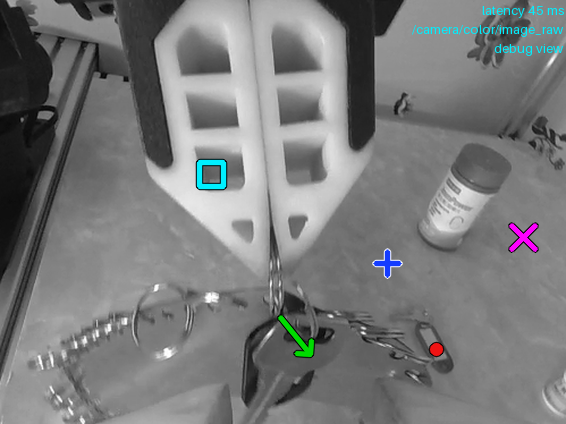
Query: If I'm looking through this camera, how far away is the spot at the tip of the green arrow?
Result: From where the picture was taken, the spot at the tip of the green arrow is about 11.2 centimeters away.
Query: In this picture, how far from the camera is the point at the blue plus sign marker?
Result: Seen from the camera, the point at the blue plus sign marker lies at a depth of 44.3 centimeters.
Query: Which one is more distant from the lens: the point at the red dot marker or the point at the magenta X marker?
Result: Checking the point at the red dot marker against the point at the magenta X marker, the farther from the camera turns out to be the point at the magenta X marker.
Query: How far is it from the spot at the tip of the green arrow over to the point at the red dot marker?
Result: From the spot at the tip of the green arrow to the point at the red dot marker it is 29.6 centimeters.
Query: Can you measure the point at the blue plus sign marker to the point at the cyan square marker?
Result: distance from the point at the blue plus sign marker to the point at the cyan square marker is roughly 36.3 centimeters
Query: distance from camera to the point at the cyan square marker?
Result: In camera coordinates, the point at the cyan square marker has a depth of 10.7 centimeters.
